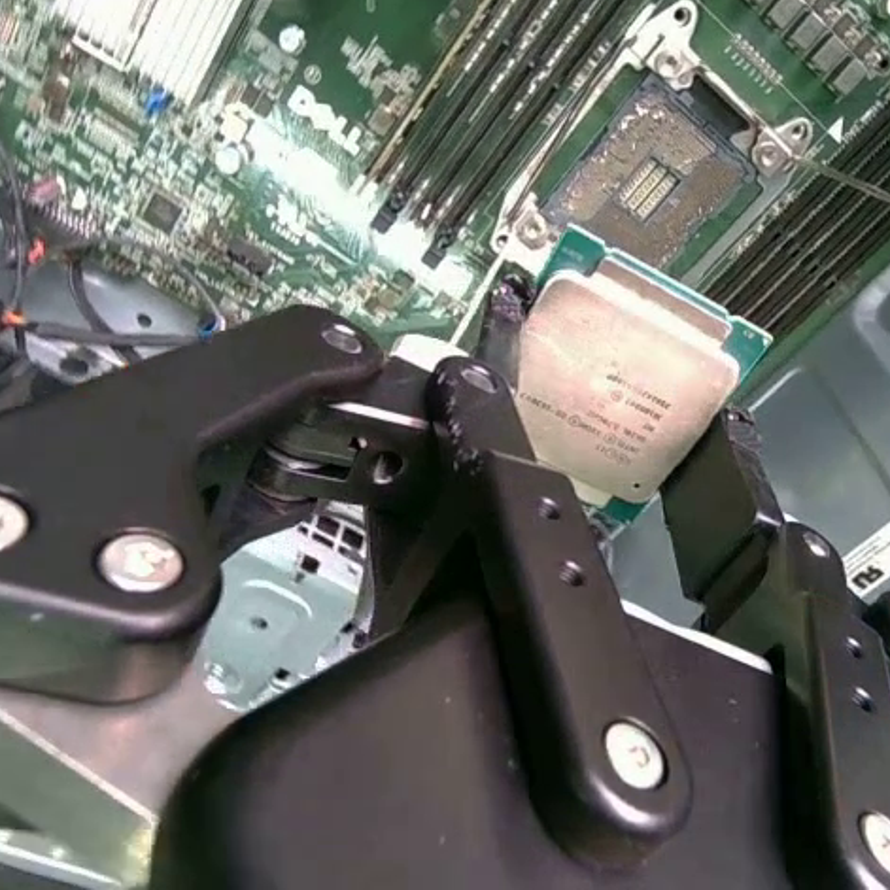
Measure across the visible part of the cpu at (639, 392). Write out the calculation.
Real size ≈ 4.2 cm
Endpoints: (520, 325), (705, 429)
Size in pixels = √((705 − 520)² + (429 − 325)²) = 212 px
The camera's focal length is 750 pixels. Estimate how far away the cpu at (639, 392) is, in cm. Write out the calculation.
Depth = focal length × real size / size in pixels = 750 × 4.2 / 212 = 14.9 cm
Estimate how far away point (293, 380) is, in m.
0.092
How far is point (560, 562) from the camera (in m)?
0.080
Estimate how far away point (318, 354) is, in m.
0.099
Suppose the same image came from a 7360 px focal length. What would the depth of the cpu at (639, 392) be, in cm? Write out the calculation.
Depth = focal length × real size / size in pixels = 7360 × 4.2 / 212 = 145.8 cm
